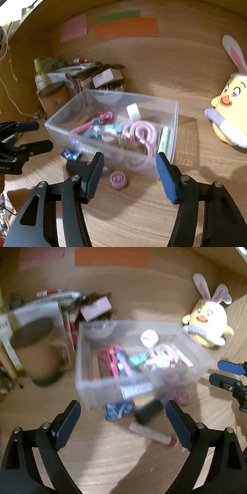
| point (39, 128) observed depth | 34 centimetres |
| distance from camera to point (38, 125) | 20 centimetres |
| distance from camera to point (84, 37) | 32 centimetres |
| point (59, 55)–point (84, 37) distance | 17 centimetres |
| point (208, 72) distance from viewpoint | 24 centimetres |
